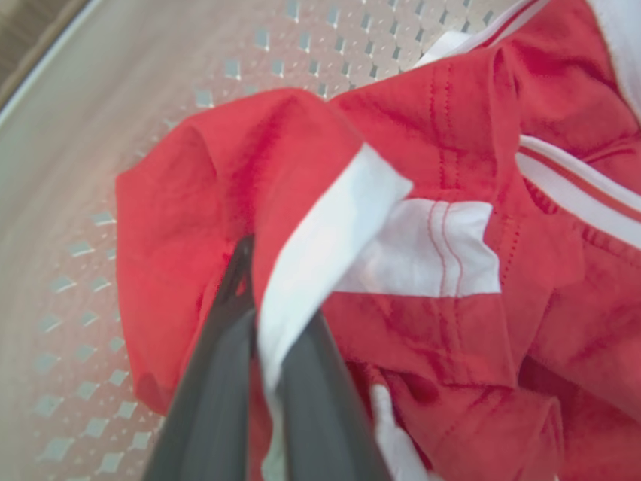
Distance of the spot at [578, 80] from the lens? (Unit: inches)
The camera is 5.2 in from the spot at [578, 80].
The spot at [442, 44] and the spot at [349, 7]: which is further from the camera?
The more distant is the spot at [442, 44].
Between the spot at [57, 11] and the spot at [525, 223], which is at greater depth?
Probably the spot at [525, 223].
